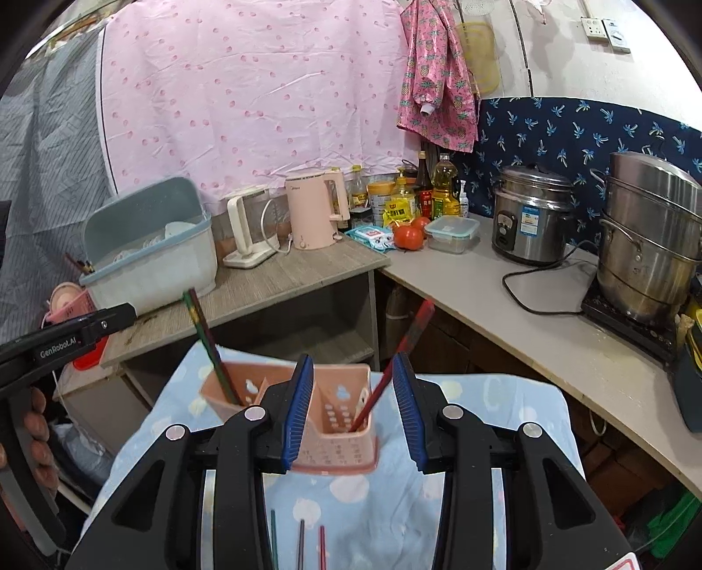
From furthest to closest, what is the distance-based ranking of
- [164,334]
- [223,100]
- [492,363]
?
[223,100] > [492,363] > [164,334]

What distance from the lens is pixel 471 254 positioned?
0.76m

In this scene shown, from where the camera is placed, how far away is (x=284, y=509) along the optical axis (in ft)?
0.83

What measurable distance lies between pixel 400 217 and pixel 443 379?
63.9 cm

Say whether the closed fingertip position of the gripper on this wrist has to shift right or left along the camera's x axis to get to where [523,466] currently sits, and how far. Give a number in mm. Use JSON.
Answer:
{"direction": "right", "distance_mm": 45}

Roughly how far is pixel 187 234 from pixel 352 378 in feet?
1.68

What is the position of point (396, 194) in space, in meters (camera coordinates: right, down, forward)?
(0.152, -0.353, 0.896)

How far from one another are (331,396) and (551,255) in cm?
69.8

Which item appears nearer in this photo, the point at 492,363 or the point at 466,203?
the point at 492,363

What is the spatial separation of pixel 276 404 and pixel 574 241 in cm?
108.3

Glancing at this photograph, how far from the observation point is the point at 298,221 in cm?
80.4

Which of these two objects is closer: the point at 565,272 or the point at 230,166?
the point at 565,272

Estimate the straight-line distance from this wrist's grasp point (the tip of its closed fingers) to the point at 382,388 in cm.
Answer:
13.8

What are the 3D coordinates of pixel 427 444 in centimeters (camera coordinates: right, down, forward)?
(2.1, 4.2, 6.7)

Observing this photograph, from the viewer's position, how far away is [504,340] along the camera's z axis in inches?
17.14

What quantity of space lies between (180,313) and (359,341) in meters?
0.61

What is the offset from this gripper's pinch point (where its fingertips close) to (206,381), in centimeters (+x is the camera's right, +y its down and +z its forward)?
(-17.1, 6.3, 14.2)

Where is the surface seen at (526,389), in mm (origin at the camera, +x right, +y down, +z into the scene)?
(269, 146, 343)

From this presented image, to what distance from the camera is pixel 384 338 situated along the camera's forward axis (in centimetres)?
99.1

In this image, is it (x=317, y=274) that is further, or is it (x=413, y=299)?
(x=413, y=299)

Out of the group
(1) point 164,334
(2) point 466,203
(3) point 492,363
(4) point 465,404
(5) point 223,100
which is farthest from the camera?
(2) point 466,203

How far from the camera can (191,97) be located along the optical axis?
1.811ft

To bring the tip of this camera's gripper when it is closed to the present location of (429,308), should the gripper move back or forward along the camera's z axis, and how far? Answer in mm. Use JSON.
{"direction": "forward", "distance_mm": 97}

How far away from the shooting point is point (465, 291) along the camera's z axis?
0.59 metres

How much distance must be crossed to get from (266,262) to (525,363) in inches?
28.16

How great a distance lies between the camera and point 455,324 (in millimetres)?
727

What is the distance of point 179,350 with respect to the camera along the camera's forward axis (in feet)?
1.90
